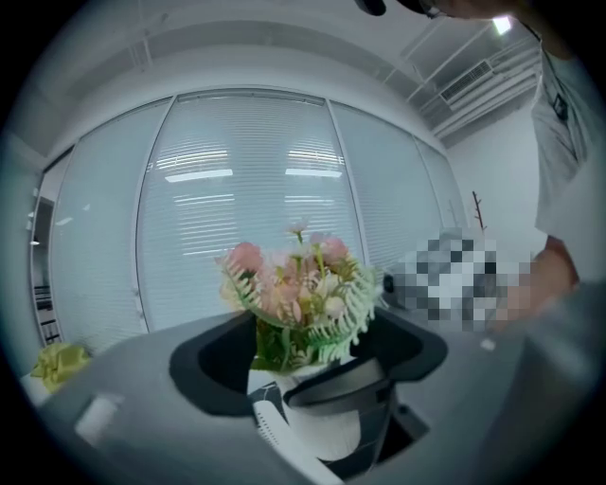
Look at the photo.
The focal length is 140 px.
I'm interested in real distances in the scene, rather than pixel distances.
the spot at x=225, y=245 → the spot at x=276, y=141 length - 609 mm
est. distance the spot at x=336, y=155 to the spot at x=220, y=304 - 1000 mm
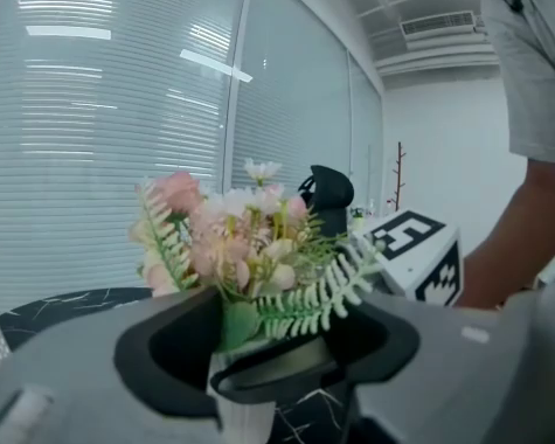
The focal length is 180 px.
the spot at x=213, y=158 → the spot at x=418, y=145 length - 2441 mm
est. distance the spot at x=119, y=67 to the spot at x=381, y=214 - 2633 mm
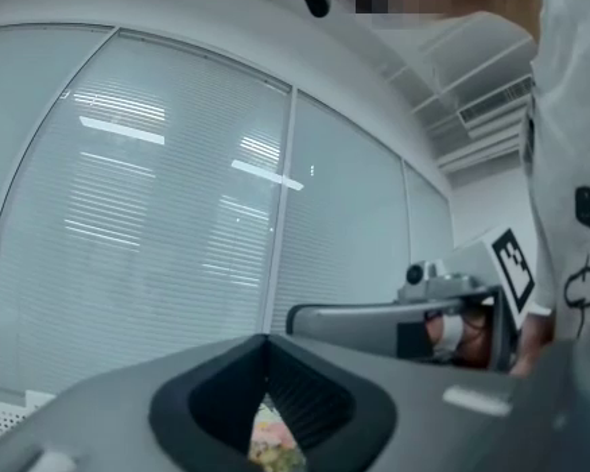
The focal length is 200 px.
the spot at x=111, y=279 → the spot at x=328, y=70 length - 1883 mm
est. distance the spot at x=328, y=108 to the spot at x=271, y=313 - 1279 mm
